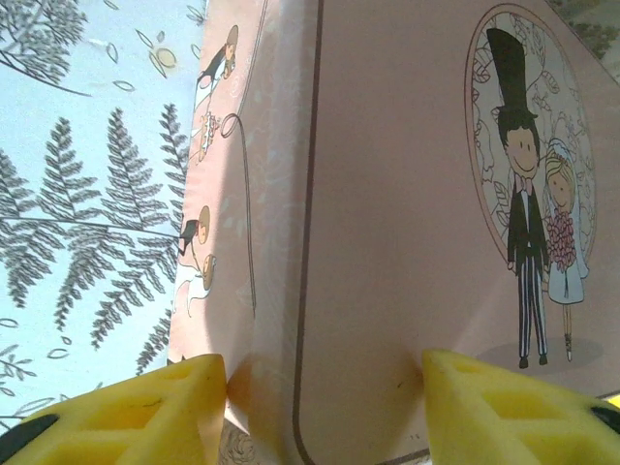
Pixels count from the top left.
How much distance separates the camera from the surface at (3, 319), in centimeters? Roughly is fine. 11cm
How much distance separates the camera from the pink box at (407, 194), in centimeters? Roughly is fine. 10cm
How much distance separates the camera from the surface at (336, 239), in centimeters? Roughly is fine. 8cm
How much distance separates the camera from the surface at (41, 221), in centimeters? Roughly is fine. 12cm
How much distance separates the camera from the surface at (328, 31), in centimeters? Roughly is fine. 9cm
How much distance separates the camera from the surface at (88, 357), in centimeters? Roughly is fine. 12cm
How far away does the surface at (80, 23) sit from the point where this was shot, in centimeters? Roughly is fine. 13cm
